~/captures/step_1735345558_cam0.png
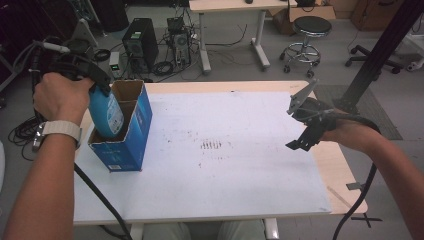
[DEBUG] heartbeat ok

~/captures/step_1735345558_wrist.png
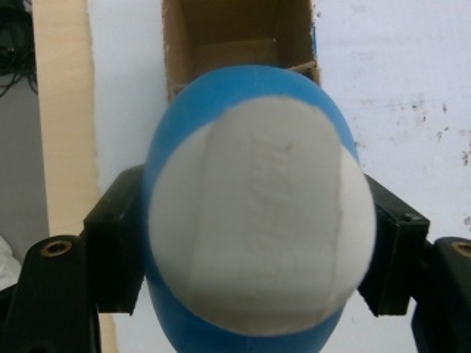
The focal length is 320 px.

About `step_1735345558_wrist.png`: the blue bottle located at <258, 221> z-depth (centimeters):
6.4
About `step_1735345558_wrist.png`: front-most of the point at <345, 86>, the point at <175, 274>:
point at <175, 274>
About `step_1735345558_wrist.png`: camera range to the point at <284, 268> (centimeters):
6.4
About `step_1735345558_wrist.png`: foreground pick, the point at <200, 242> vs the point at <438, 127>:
point at <200, 242>
